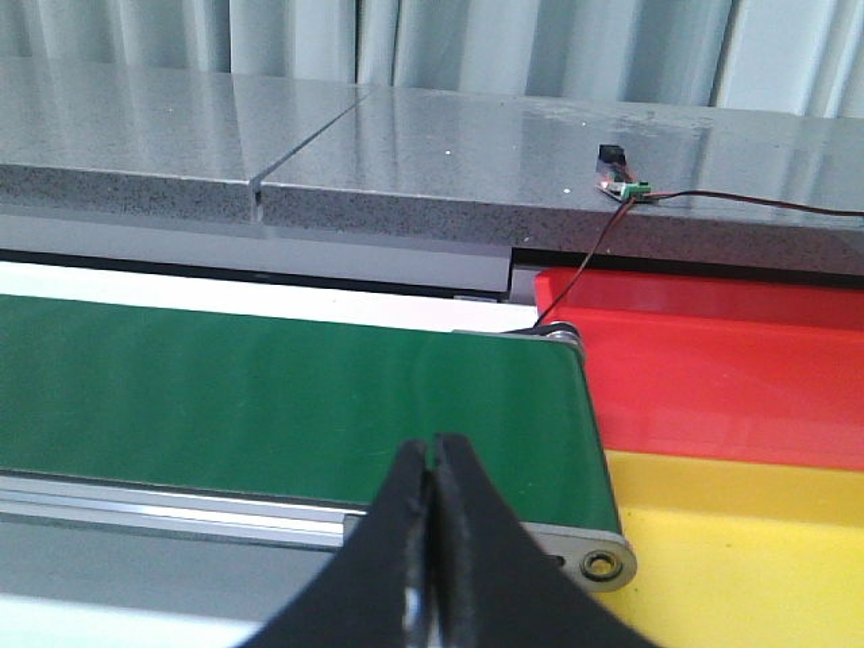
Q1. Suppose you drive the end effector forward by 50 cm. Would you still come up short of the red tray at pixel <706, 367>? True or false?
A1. false

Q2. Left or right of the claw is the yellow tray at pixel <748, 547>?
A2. right

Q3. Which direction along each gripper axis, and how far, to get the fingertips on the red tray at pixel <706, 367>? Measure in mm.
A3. 208 to the right, 151 down, 367 forward

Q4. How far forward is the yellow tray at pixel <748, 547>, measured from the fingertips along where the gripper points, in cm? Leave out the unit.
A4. 18.4

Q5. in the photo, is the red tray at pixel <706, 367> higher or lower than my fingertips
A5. higher

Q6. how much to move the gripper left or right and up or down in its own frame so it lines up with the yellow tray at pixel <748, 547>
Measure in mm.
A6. 161 to the right, 166 down

